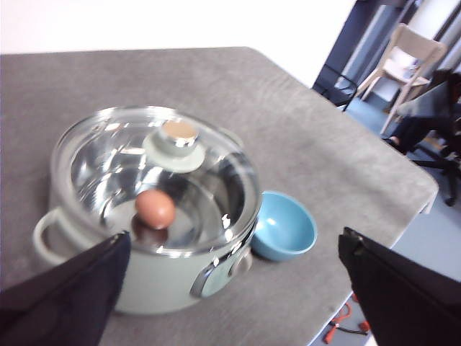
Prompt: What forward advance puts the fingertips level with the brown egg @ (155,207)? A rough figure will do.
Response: roughly 10 in

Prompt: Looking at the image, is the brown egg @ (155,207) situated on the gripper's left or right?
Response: left

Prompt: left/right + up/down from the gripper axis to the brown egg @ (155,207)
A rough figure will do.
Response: 4 in to the left, then 4 in down

